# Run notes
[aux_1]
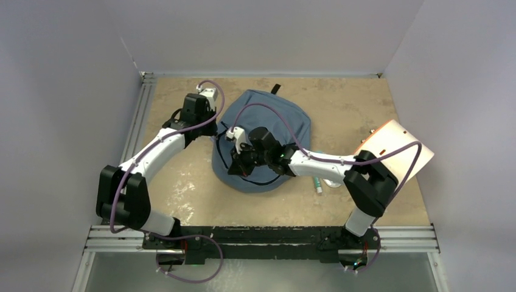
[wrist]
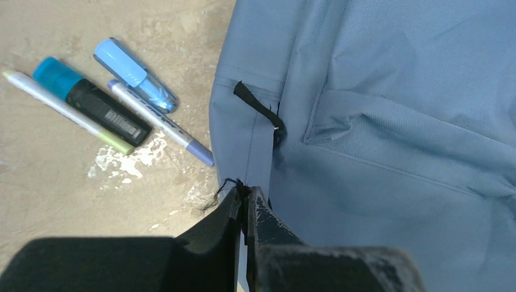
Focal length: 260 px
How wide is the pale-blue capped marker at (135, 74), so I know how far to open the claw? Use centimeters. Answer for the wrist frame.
Roughly 2.4 cm.
